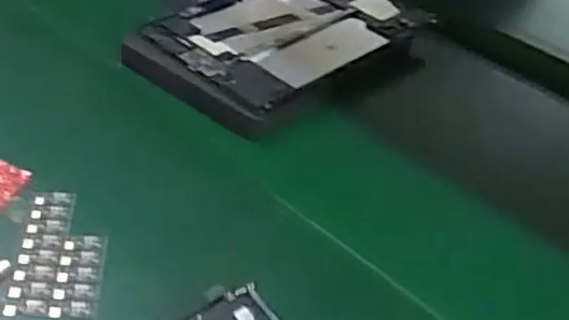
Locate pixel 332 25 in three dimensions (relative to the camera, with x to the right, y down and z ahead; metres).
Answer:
(0.042, -0.120, 0.597)

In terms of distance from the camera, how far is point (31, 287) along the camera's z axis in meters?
0.365

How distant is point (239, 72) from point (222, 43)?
0.157ft

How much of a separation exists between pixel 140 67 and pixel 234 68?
8.0 centimetres

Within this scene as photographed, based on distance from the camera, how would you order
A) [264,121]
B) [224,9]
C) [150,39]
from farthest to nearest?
[224,9] > [150,39] > [264,121]

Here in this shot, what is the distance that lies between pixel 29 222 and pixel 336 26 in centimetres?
32.6

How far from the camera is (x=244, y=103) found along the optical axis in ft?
1.612

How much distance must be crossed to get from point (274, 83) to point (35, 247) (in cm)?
21.7

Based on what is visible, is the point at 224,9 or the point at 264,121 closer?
the point at 264,121

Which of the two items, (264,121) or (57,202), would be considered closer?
(57,202)

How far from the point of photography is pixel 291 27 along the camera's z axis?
1.918ft

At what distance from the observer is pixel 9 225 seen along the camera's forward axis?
39.4 cm

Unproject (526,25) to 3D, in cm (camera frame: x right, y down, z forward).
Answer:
(30.2, -17.0, 87.7)

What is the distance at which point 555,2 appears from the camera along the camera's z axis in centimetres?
89.1

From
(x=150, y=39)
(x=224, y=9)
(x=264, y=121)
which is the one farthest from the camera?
(x=224, y=9)

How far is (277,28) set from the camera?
0.579 meters

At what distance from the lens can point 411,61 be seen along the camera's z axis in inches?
24.72

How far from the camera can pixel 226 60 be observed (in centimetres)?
52.5

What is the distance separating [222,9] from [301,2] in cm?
7.9

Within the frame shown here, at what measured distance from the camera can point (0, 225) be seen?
0.392m

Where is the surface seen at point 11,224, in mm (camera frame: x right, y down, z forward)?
(-169, 40, 395)

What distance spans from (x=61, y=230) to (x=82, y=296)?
5.5 cm

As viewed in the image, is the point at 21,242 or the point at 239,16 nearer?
the point at 21,242
